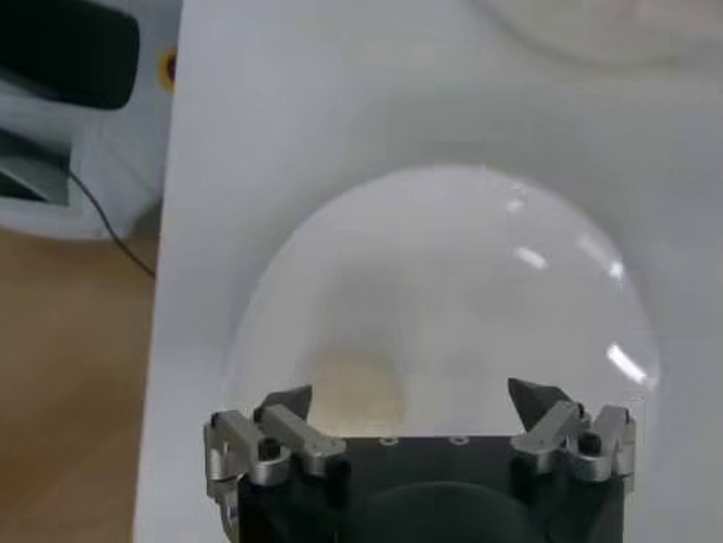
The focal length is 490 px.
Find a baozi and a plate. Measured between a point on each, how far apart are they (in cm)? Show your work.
Baozi: at (353, 390), depth ≈ 35.6 cm
Plate: at (446, 282), depth ≈ 36.5 cm
Difference across the image ≈ 10.4 cm
Depth difference = 36.5 - 35.6 = 0.9 cm
Straight-line distance = sqrt(difference across the image^2 + depth difference^2) = sqrt(10.4^2 + 0.9^2) = 10.4 cm
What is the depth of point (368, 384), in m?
0.358
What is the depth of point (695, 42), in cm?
40.8
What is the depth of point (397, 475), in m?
0.146
